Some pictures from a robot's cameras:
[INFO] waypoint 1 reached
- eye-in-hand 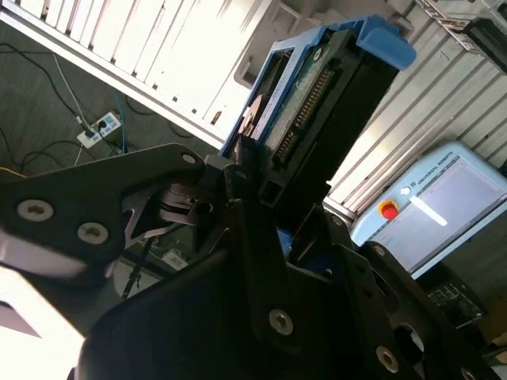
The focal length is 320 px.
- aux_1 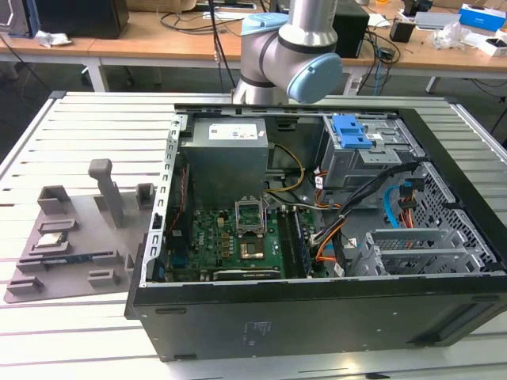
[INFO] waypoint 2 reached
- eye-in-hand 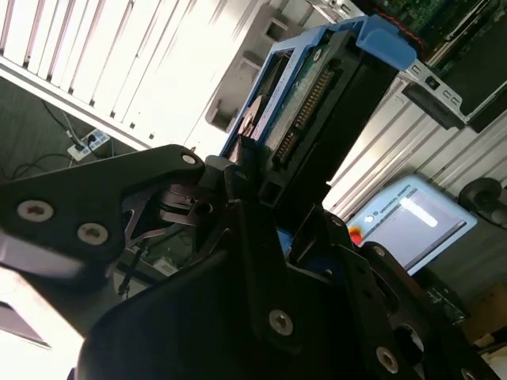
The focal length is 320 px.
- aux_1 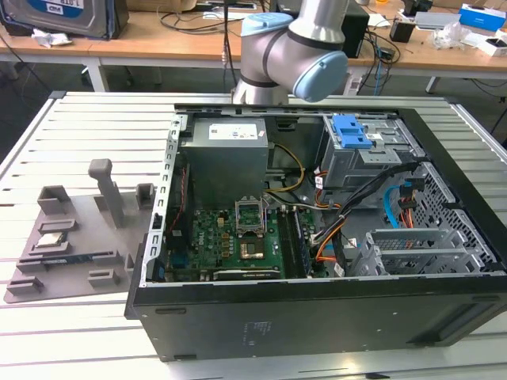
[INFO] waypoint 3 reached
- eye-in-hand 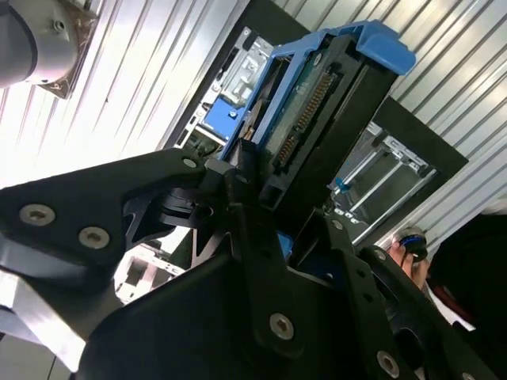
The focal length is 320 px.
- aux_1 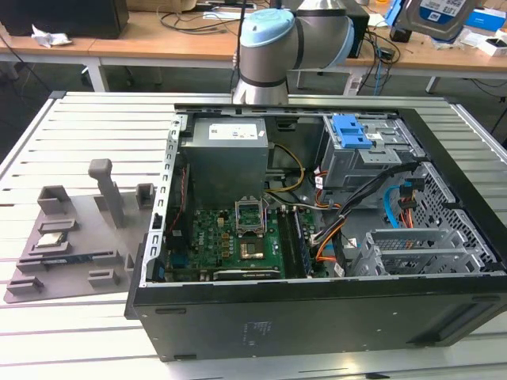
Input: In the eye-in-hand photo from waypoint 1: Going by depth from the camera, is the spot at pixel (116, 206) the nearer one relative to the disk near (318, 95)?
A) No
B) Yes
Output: B
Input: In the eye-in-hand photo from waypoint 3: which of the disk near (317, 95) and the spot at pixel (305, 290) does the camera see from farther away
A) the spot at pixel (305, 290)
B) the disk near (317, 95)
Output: B
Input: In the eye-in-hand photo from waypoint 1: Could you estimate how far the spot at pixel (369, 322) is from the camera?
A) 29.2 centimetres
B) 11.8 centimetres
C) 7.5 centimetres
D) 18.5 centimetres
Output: C
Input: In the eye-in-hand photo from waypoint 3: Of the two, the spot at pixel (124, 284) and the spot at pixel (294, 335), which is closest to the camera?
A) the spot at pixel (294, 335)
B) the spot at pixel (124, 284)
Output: A
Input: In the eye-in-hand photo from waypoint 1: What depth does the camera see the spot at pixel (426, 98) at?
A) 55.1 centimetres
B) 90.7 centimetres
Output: A
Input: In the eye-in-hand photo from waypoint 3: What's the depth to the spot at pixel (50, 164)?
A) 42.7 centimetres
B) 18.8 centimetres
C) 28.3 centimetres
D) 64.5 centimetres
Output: D
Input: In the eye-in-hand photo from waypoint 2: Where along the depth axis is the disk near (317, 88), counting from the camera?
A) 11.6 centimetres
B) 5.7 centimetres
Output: A
